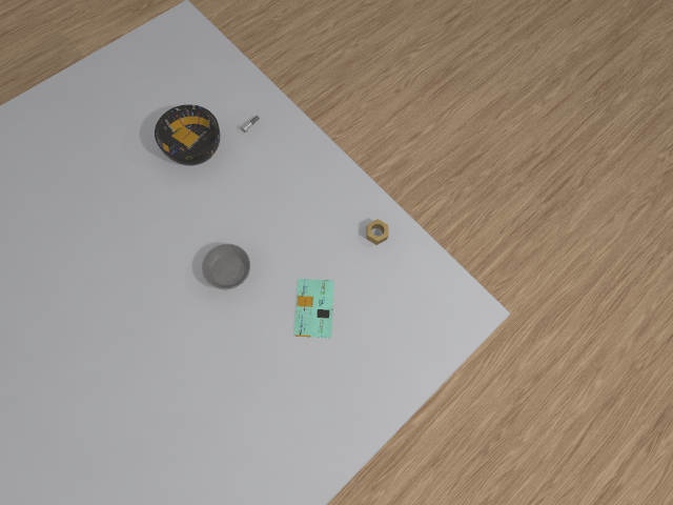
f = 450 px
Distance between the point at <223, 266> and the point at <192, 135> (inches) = 9.3 inches
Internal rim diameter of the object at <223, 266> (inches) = 2.6 inches
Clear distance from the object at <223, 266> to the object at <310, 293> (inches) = 2.8 inches
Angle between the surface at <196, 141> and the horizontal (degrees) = 0°
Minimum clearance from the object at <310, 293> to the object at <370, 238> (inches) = 3.4 inches
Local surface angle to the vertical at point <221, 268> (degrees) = 90°
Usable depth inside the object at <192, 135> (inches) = 1.4 inches
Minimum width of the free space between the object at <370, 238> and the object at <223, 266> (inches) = 7.1 inches
